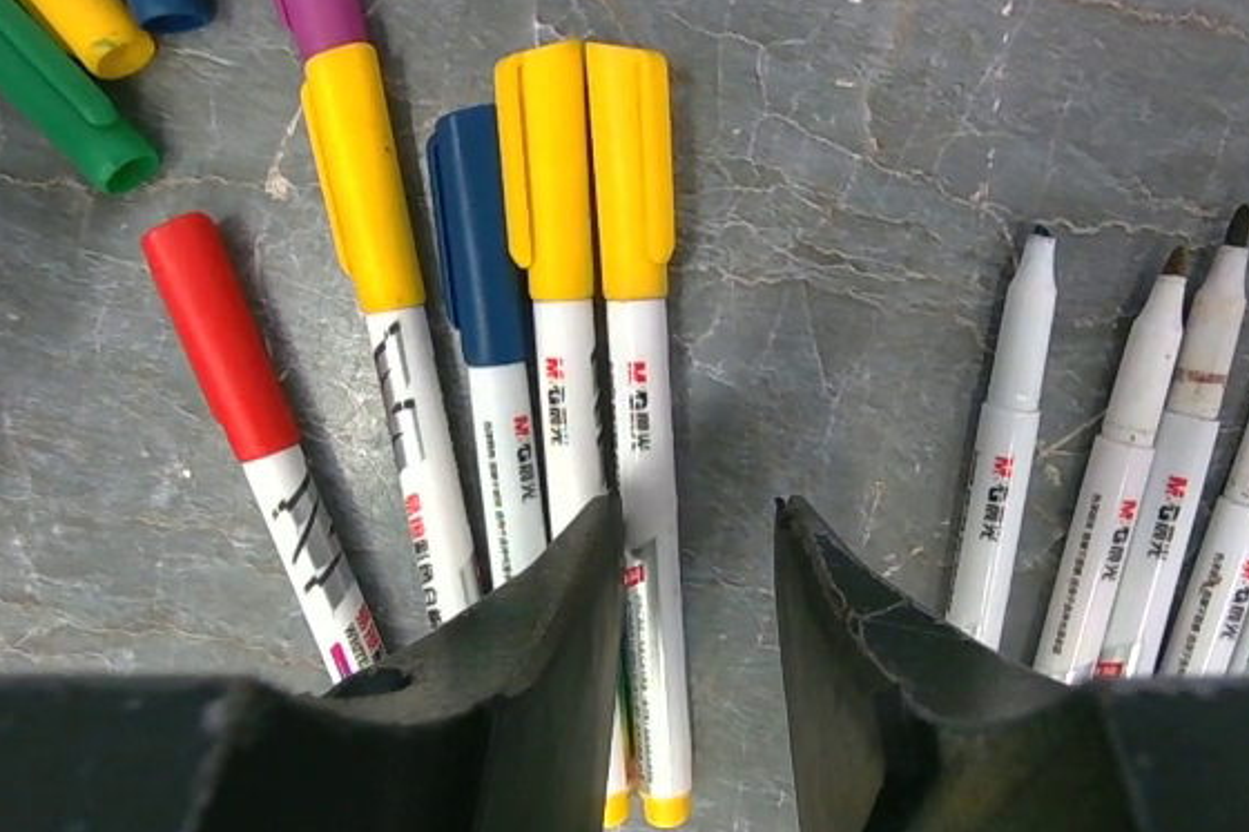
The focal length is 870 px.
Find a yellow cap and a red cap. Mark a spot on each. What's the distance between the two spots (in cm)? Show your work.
Yellow cap: at (344, 101), depth ≈ 13.6 cm
Red cap: at (190, 268), depth ≈ 14.2 cm
Difference across the image ≈ 3.7 cm
Depth difference = 14.2 - 13.6 = 0.6 cm
Straight-line distance = sqrt(difference across the image^2 + depth difference^2) = sqrt(3.7^2 + 0.6^2) = 3.7 cm
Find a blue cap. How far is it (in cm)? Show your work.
Pixel: (482, 288)
Edges: (454, 111), (496, 364)
Apparent size = sqrt((496 - 454)^2 + (364 - 111)^2) = 256 px
Physical size ≈ 4.0 cm
Distance = focal length * physical size / apparent size = 870 * 4.0 / 256 = 13.6 cm
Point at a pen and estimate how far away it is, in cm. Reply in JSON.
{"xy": [1004, 447], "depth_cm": 14.8}
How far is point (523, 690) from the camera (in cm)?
7.1
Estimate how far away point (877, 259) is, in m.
0.151
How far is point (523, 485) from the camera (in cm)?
15.0
